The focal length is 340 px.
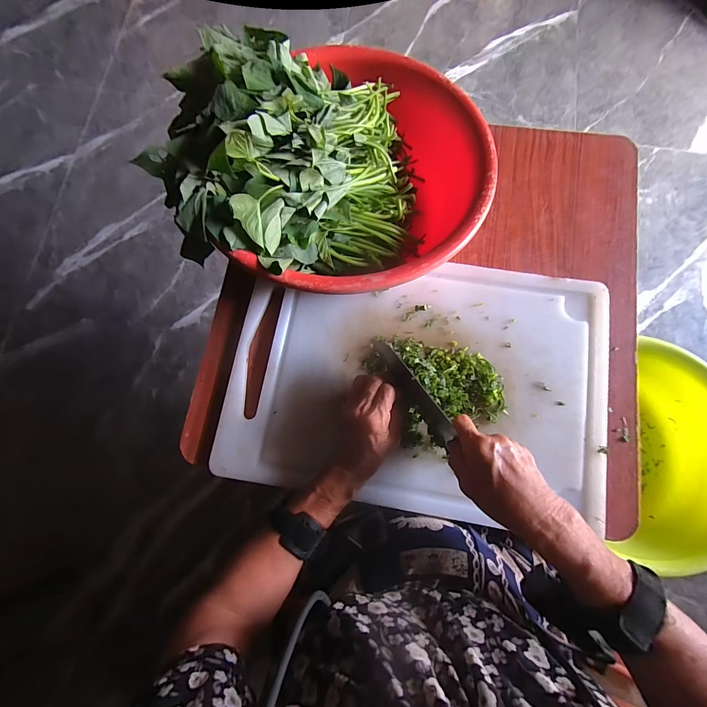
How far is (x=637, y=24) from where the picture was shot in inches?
44.52

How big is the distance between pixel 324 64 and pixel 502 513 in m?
0.563

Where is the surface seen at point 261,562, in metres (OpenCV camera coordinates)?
(-0.089, 0.203, 0.327)

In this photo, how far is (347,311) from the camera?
0.466 meters

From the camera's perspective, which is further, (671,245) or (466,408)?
(671,245)

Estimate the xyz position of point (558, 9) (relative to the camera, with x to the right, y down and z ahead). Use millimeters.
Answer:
(700, -1173, 1147)

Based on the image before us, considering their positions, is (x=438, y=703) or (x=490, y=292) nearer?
(x=438, y=703)

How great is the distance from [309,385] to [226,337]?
133 millimetres

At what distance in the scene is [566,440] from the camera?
422mm

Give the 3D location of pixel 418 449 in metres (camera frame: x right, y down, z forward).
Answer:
(0.080, 0.119, 0.418)

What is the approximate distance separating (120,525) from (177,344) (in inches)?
17.89

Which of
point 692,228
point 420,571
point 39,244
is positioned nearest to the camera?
point 420,571

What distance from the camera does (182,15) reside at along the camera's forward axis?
112.1 cm

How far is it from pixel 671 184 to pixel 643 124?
0.218 m

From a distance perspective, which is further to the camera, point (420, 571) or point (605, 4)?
point (605, 4)

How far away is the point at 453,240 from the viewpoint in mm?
351

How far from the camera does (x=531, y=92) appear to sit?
1087mm

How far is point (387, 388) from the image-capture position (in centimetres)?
37.3

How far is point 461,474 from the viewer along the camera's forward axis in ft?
1.087

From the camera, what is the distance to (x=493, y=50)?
112.2cm

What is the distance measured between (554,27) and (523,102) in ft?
1.092

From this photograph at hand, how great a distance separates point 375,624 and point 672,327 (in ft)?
3.849

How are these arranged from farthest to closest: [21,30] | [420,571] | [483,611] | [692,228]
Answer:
[21,30] → [692,228] → [420,571] → [483,611]
